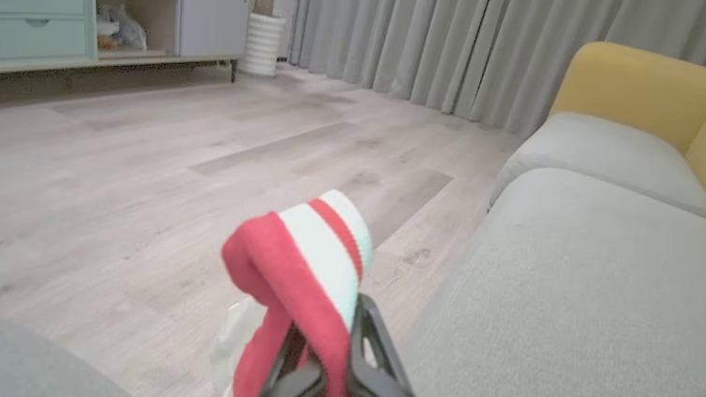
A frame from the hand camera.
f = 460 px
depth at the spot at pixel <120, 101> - 209 cm
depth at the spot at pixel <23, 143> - 150 cm
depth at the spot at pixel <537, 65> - 312 cm
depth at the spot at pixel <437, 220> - 165 cm
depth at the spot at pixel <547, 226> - 82 cm
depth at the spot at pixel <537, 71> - 314 cm
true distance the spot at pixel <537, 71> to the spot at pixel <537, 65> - 4 cm
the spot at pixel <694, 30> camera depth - 277 cm
